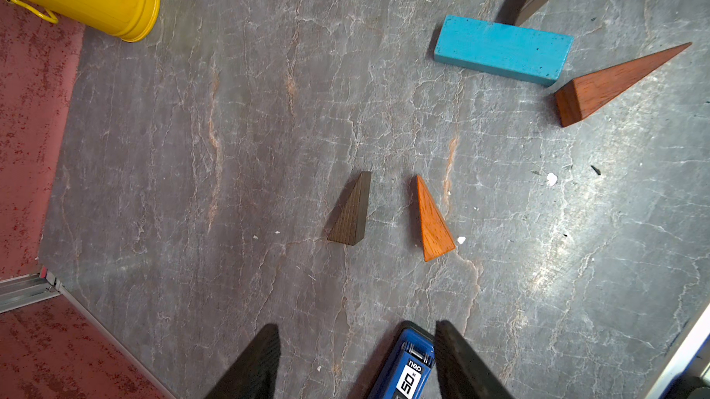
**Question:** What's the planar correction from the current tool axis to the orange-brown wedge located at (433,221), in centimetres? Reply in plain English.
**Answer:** In the gripper's frame, pointing the fingers straight at the orange-brown wedge located at (433,221) calls for a shift of 5.8 centimetres right and 2.4 centimetres down.

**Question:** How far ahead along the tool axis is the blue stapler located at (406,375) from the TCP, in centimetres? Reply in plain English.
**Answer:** The remaining forward travel before the fingers are even with the blue stapler located at (406,375) is 5.7 centimetres.

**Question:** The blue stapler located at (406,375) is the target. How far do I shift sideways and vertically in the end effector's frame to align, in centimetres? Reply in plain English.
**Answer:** The alignment correction needed for the blue stapler located at (406,375) in the tool frame is 3.8 centimetres right and 12.5 centimetres down.

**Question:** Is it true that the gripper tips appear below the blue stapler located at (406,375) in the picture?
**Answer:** No.

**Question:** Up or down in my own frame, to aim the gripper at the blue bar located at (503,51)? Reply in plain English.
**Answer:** To aim directly at the blue bar located at (503,51), the end effector must shift, in its own frame, up.

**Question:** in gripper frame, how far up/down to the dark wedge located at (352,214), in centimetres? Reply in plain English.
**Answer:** The up/down move of the end effector in its own frame that lines it up with the dark wedge located at (352,214) is 3.1 centimetres down.

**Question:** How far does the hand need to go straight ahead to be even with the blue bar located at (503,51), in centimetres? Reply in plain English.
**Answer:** Along where the gripper points, the separation between its tips and the blue bar located at (503,51) is 15.4 centimetres.

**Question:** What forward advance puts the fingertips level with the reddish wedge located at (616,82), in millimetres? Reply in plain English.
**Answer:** Ignoring sideways offset, the reddish wedge located at (616,82) is ahead of the fingertips along the gripper's pointing direction by 110 millimetres.

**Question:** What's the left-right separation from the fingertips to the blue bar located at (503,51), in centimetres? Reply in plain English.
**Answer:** In the left-right direction, the blue bar located at (503,51) is displaced from the claw by 10.9 centimetres right.

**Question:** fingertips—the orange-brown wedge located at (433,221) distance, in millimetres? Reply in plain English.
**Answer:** The orange-brown wedge located at (433,221) sits 122 millimetres from the gripper's fingertips.

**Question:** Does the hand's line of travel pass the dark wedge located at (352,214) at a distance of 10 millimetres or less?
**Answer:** no

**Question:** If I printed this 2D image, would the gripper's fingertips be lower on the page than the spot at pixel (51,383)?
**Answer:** No.

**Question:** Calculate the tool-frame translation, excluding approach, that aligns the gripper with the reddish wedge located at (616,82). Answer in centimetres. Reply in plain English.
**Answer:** To center the reddish wedge located at (616,82) on the tool axis, the gripper moves 16.1 centimetres right and 6.9 centimetres up.

